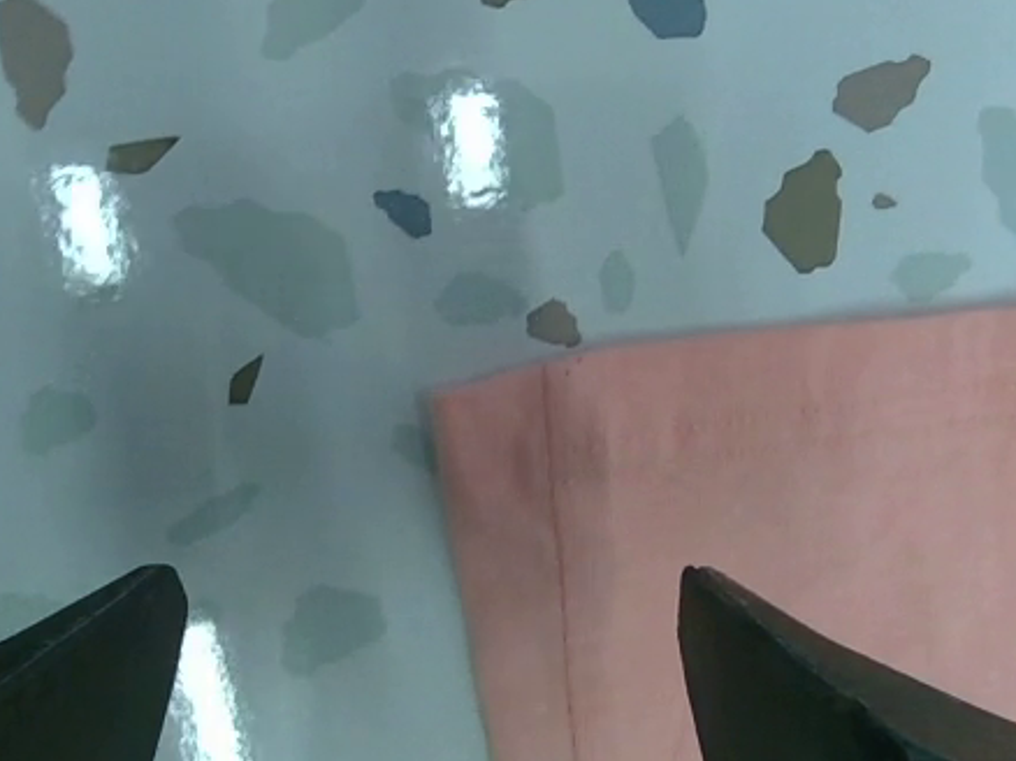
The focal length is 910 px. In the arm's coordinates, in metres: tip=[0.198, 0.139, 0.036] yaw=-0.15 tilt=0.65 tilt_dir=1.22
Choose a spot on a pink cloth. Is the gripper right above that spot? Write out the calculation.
Pink cloth: pixel (963, 490)
Spot straight below the gripper: (410, 533)
Gap right in the picture ≈ 0.121 m
Gap up in the picture ≈ 0.004 m
Picture right, in the arm's axes = (cos(yaw), sin(yaw)) = (cos(-0.15), sin(-0.15)) = (0.989, -0.149)
Picture up, in the arm's axes = (-sin(yaw), cos(yaw)) = (0.149, 0.989)
Move = gap right × picture right + gap up × picture up = 0.121 × (0.989, -0.149) + 0.004 × (0.149, 0.989) = (0.120, -0.014) m
Goal = tip + move = (0.198, 0.139) + (0.120, -0.014) = (0.318, 0.125) m
Length of the move = √(0.120² + (-0.014)²) = 0.121 m
Lined up (within 0.02 m)? 0.121 ≥ 0.02, so no
